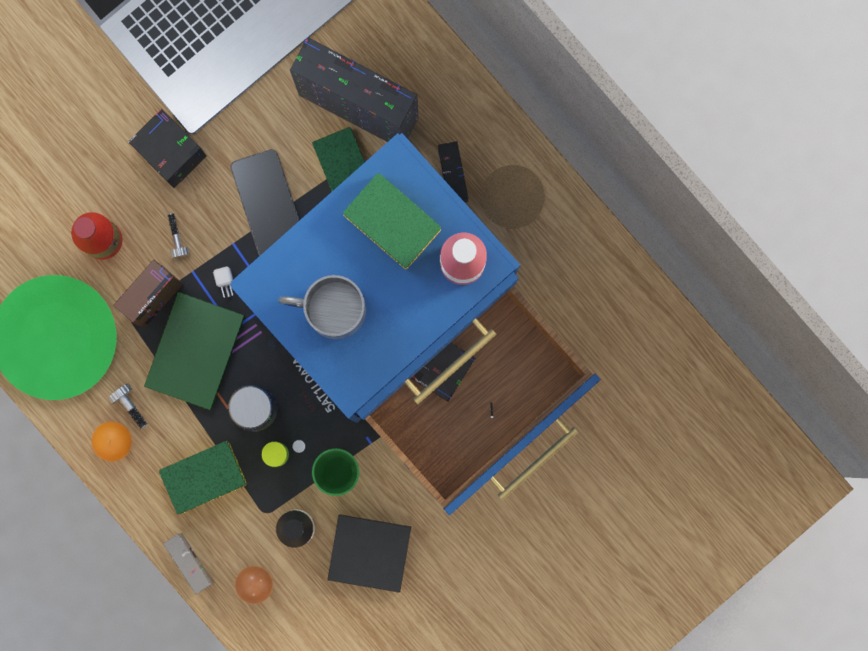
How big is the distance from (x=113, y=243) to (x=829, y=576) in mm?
1481

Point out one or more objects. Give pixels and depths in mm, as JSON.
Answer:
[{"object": "charger", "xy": [224, 279], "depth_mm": 4370}, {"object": "box", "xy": [353, 91], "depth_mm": 4125}]

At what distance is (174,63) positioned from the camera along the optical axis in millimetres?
4406

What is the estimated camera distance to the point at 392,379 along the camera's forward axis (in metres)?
3.946

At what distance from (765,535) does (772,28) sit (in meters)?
1.097

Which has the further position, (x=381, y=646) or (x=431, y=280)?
(x=381, y=646)

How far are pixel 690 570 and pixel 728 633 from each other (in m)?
0.697

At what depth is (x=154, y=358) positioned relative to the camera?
437.8cm

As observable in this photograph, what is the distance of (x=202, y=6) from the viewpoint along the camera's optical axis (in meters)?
4.410

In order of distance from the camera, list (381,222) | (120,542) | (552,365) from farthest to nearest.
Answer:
(120,542)
(552,365)
(381,222)

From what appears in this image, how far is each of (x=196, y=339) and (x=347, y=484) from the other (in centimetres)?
31.2

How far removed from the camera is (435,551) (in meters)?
4.386

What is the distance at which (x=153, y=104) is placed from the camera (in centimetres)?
441.6

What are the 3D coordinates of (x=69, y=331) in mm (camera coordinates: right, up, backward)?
(-546, -10, -4397)

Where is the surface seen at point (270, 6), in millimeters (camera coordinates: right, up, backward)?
(-245, 480, -4411)

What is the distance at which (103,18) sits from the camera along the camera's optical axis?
14.446 feet

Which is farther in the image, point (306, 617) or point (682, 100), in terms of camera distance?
point (682, 100)

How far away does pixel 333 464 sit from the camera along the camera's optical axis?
4.387 metres
